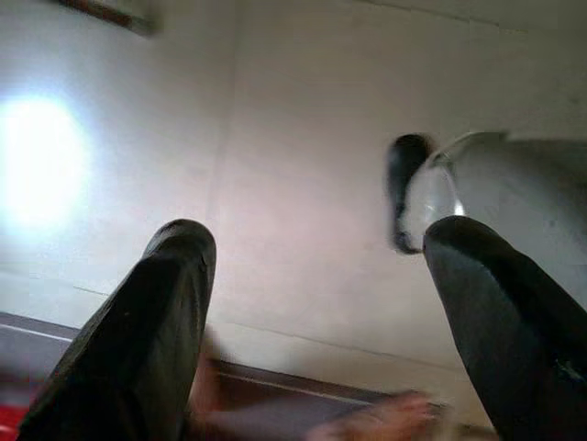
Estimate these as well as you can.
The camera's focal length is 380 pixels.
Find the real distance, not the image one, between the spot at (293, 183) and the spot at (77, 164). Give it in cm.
37.5 cm.

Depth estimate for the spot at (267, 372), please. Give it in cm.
69.0 cm.

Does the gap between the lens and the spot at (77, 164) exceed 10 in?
Yes.

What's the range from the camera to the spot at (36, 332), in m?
0.688 m.

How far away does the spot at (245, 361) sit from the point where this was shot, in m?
0.690 m.

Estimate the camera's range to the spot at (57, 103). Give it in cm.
61.7 cm.

